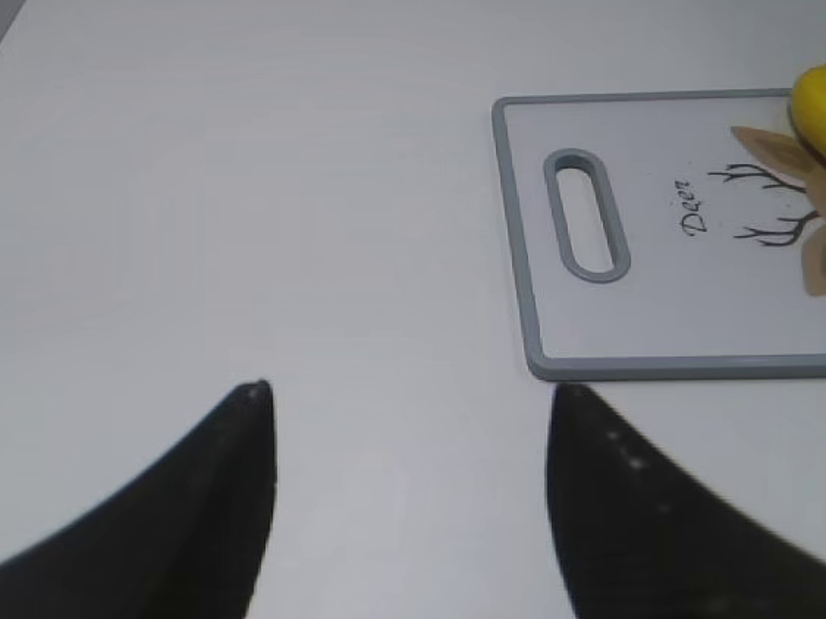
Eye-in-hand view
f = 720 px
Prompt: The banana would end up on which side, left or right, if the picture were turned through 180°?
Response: Left.

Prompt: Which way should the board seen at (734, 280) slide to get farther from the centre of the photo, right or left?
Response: Right.

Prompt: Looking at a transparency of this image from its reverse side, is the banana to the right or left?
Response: Left.

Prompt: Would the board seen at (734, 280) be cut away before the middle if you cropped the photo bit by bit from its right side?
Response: Yes.

